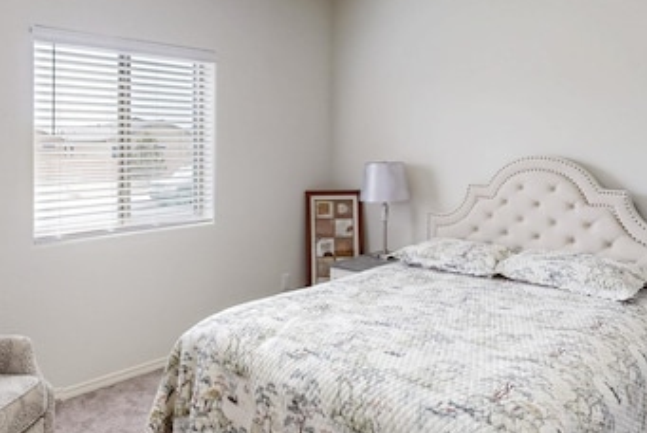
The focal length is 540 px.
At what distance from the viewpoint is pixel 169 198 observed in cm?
349

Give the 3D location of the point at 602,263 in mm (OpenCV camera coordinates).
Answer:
(1409, 214, 3047)

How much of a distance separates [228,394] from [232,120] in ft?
6.88

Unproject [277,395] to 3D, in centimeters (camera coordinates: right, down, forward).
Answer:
(-17, 61, 198)

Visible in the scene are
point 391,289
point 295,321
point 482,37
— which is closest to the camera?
point 295,321

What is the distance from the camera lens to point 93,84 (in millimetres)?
2959

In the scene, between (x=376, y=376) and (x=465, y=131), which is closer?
(x=376, y=376)

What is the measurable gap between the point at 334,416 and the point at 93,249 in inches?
74.1

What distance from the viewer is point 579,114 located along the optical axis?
11.1ft

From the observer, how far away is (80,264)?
9.86 feet

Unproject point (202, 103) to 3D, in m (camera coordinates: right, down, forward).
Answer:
(-0.85, -0.78, 3.60)

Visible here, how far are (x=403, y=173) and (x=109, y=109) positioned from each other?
209 cm

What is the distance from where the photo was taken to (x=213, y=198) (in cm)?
370

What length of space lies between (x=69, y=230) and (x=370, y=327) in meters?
1.80

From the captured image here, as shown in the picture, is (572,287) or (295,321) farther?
(572,287)

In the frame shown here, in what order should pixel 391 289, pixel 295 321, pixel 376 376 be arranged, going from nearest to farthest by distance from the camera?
pixel 376 376
pixel 295 321
pixel 391 289

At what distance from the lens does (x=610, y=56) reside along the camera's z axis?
10.7 ft

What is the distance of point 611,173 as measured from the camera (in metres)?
3.34

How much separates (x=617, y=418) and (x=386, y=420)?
2.65 feet

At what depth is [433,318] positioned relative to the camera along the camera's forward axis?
2495 mm

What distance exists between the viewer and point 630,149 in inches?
128

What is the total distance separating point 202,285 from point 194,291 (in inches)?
2.7

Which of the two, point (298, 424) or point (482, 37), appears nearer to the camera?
point (298, 424)
